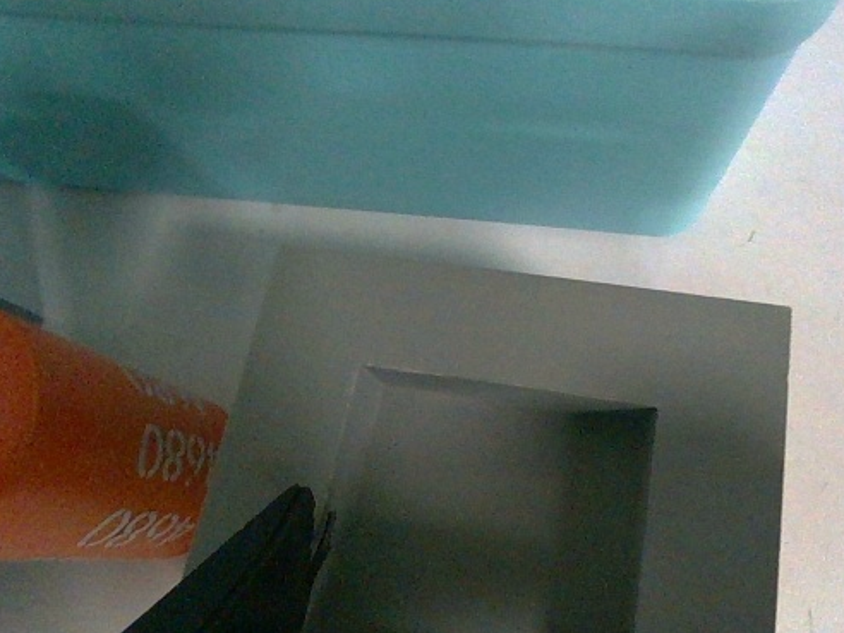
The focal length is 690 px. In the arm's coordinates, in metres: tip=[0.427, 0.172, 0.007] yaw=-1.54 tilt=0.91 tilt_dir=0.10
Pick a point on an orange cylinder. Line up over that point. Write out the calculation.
Orange cylinder: at (60, 436)
Where the gripper would land: (561, 508)
Error right in the image ≈ -0.092 m
Error up in the image ≈ 0.013 m
Image right, in the arm's axes = (cos(yaw), sin(yaw)) = (cos(-1.54), sin(-1.54)) = (0.031, -1.000)
Image up, in the arm's axes = (-sin(yaw), cos(yaw)) = (1.000, 0.031)
Move = error right * image right + error up * image up = -0.092 * (0.031, -1.000) + 0.013 * (1.000, 0.031) = (0.010, 0.092) m
New position = tip + move = (0.427, 0.172) + (0.010, 0.092) = (0.437, 0.264) m
Distance to move = sqrt(0.010^2 + 0.092^2) = 0.093 m
Lined up before the move (within 0.02 m)? 0.093 >= 0.02, so no
